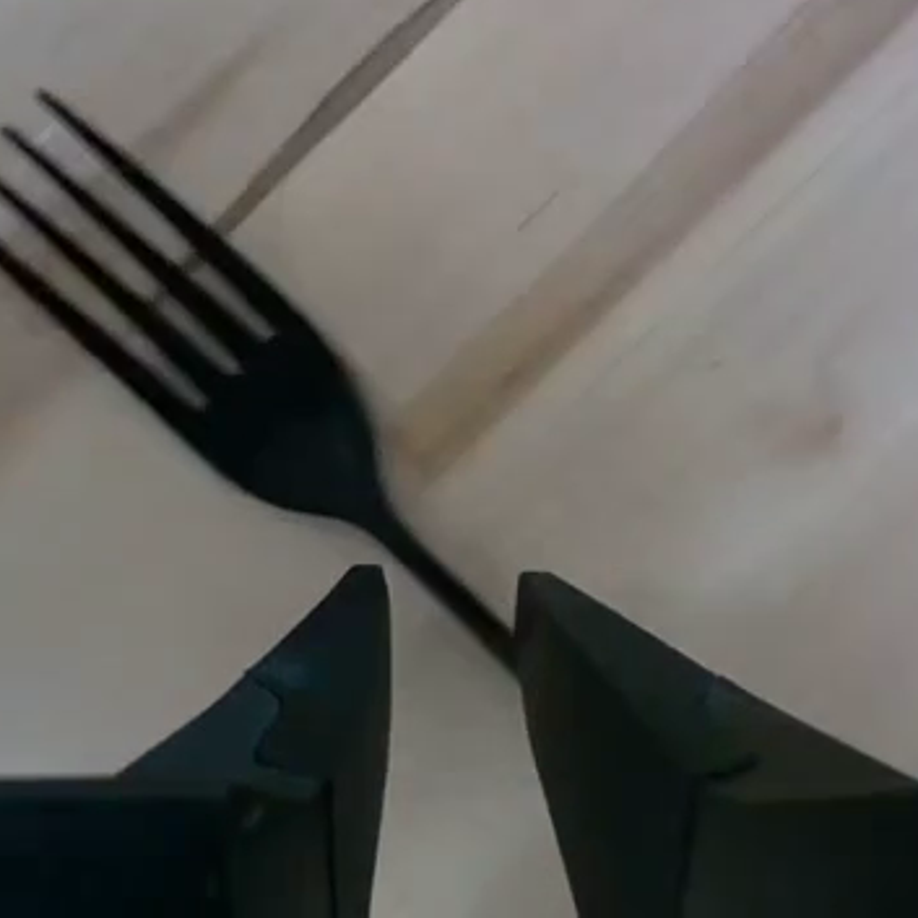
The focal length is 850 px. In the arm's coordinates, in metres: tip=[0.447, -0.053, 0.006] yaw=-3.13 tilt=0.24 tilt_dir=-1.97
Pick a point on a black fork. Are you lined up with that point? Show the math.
Black fork: at (191, 347)
Going straight down, the gripper lands at: (444, 583)
Offset right in the picture: about -0.035 m
Offset up in the picture: about 0.033 m
Picture right, in the arm's axes = (cos(yaw), sin(yaw)) = (cos(-3.13), sin(-3.13)) = (-1.000, -0.012)
Picture up, in the arm's axes = (-sin(yaw), cos(yaw)) = (0.012, -1.000)
Move = offset right * picture right + offset up * picture up = -0.035 * (-1.000, -0.012) + 0.033 * (0.012, -1.000) = (0.035, -0.033) m
Goal = tip + move = (0.447, -0.053) + (0.035, -0.033) = (0.482, -0.086) m
Distance to move = sqrt(0.035^2 + (-0.033)^2) = 0.048 m
Lined up (within 0.02 m)? 0.048 >= 0.02, so no
